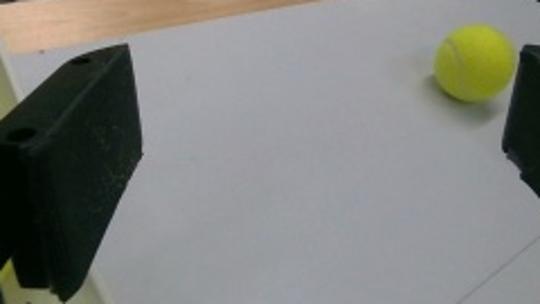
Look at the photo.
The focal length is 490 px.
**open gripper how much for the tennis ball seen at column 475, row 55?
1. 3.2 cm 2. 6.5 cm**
2

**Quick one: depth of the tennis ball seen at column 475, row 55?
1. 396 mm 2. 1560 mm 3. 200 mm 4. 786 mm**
1

